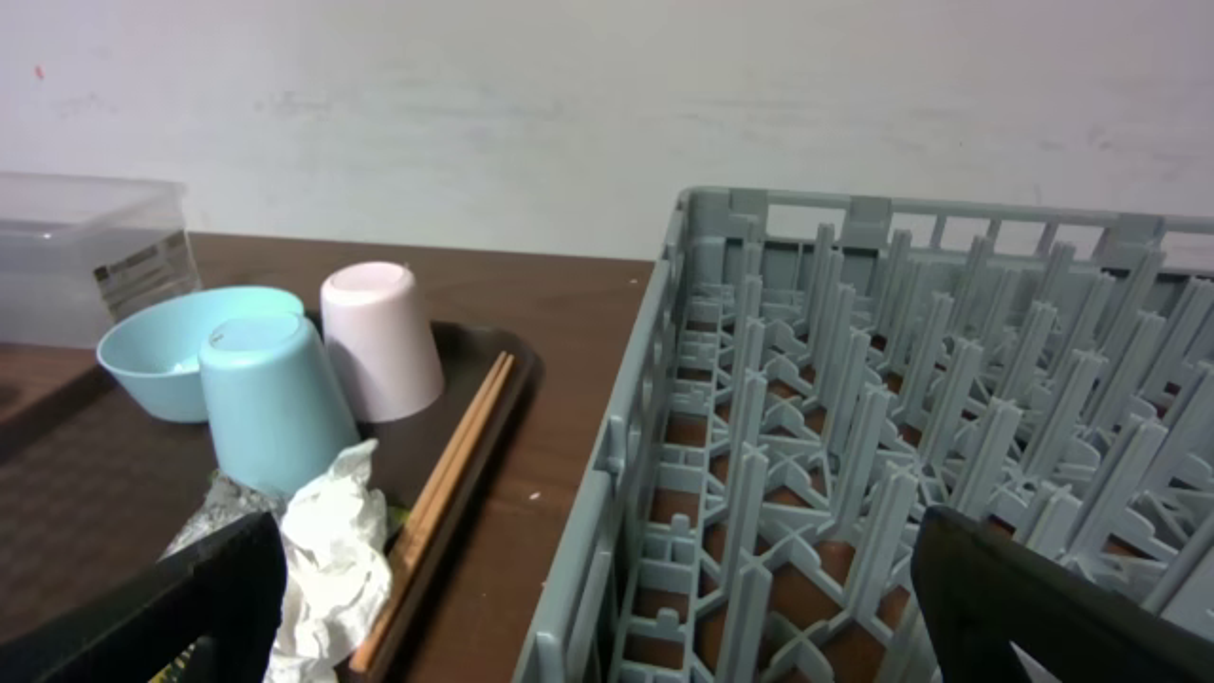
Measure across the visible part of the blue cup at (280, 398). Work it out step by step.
Physical size ~ 6.8 cm
Opposite edges: (212, 427), (334, 376)
Size in the image = sqrt((334 - 212)**2 + (427 - 376)**2) = 132 px
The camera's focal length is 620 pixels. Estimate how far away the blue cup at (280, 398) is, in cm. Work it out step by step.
Distance = focal length * physical size / size in the image = 620 * 6.8 / 132 = 31.9 cm
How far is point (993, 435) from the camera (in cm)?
27.2
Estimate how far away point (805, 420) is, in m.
0.391
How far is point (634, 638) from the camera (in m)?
0.252
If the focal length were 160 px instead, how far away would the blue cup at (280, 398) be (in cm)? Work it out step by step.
Distance = focal length * physical size / size in the image = 160 * 6.8 / 132 = 8.2 cm
